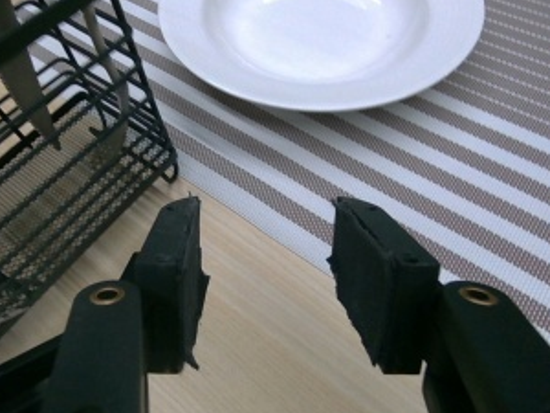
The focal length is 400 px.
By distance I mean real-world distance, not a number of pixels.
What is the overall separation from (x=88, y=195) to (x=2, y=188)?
56mm

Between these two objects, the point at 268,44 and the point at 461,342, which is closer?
the point at 461,342

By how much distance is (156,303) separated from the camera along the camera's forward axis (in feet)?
0.232

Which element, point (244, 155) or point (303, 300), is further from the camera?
point (244, 155)

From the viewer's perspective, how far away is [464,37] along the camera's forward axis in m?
0.247

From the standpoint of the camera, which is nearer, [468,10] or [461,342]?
[461,342]

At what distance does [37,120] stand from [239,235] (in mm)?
121

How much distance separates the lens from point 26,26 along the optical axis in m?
0.105

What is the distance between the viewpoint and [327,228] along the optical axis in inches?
8.74

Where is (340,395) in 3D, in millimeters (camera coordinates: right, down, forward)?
(29, 85, 183)

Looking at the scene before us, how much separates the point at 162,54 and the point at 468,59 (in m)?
0.217

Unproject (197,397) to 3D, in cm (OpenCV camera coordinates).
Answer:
(-3.6, 8.7, 17.9)

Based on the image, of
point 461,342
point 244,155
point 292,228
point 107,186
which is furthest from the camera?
point 244,155

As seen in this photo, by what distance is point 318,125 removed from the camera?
257 mm

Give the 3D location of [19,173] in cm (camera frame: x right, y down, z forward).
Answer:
(-16.1, -2.1, 23.4)

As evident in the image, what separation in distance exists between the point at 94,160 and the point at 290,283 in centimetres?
13.9

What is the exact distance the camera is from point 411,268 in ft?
0.234

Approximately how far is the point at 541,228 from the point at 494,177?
0.036 meters

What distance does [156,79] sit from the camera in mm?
275

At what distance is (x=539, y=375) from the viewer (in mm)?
55

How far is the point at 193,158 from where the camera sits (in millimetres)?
243

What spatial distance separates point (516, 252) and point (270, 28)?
213 millimetres

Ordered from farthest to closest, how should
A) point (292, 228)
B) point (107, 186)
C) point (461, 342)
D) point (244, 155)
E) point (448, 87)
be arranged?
point (448, 87), point (244, 155), point (292, 228), point (107, 186), point (461, 342)
